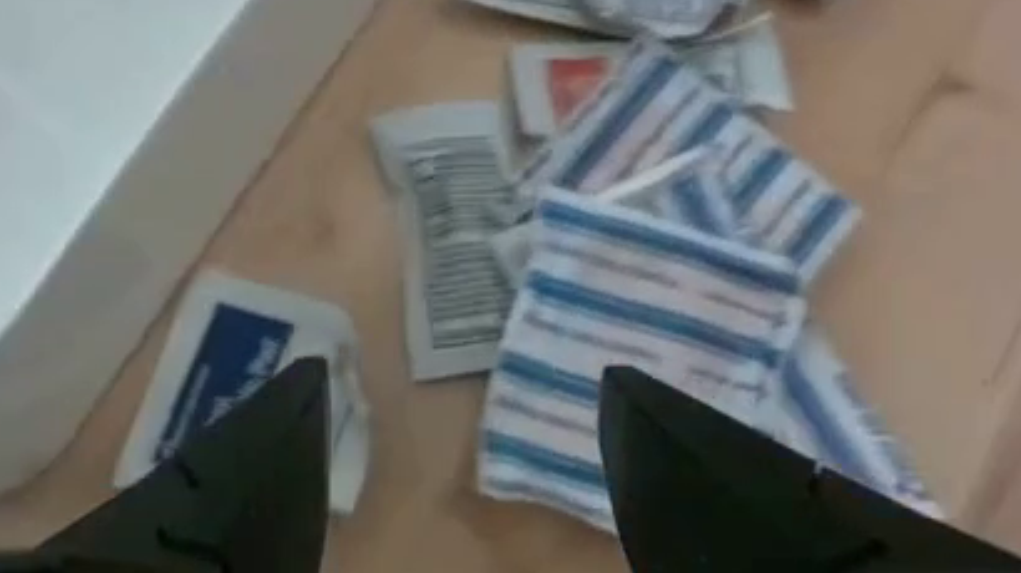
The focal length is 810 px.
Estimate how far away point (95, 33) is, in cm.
19.5
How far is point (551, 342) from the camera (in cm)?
16.3
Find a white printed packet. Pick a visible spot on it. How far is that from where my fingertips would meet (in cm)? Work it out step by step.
Where the fingertips would meet: at (474, 397), depth: about 11.0 cm
White printed packet: at (439, 140), depth: about 18.5 cm
Ahead = object depth - fingertip depth = 18.5 - 11.0 = 7.5 cm
Right of the fingertips: about -0.1 cm
Down from the fingertips: about -4.6 cm
Distance = sqrt(ahead^2 + right^2 + down^2) = sqrt(7.5^2 + (-0.1)^2 + (-4.6)^2) = 8.8 cm
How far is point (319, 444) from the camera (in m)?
0.093
